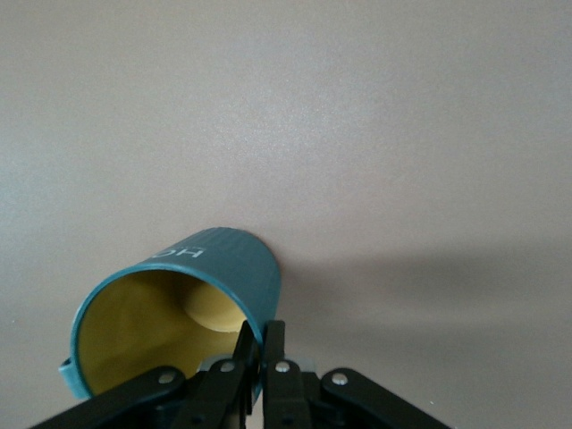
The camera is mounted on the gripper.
Estimate the camera's range to pixel [357, 16].
Approx. 8.4 inches
What's the range from the camera to pixel [388, 117]?
Approx. 8.4 inches
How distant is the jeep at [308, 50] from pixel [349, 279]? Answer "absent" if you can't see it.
absent
